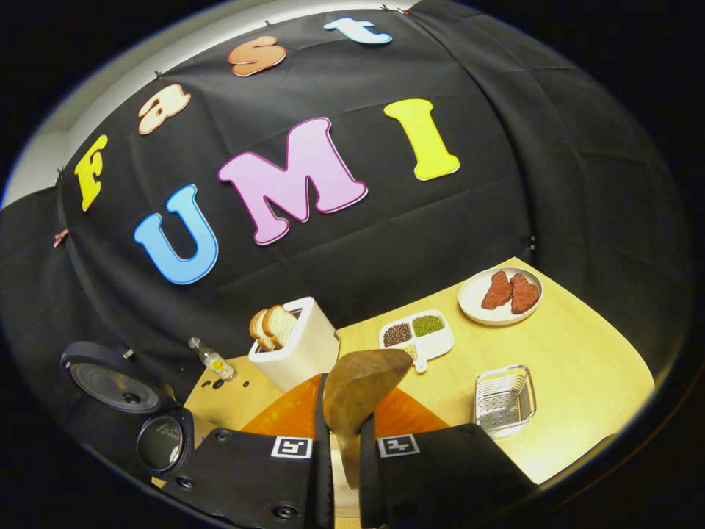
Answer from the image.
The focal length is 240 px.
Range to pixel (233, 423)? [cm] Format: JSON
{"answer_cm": 43.4}
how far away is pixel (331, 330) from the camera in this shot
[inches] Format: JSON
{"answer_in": 22.2}
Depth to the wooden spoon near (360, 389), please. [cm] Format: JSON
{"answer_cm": 8.1}
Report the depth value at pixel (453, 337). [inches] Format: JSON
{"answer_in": 17.0}
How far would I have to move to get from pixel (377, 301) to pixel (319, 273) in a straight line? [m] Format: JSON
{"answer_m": 0.212}
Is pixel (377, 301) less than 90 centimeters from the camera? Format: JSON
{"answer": true}
